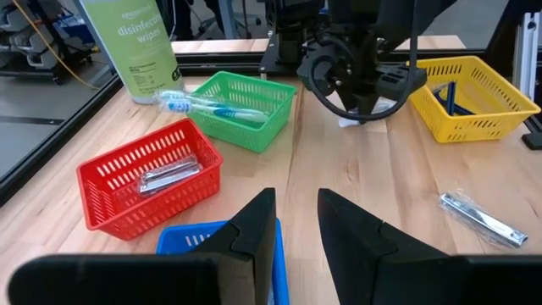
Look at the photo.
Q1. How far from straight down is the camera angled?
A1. 46°

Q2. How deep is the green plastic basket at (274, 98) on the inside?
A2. 4.2 cm

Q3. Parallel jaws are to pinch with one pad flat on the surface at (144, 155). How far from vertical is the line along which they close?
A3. 79°

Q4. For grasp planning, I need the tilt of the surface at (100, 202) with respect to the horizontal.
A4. 78°

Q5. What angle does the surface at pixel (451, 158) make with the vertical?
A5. 90°

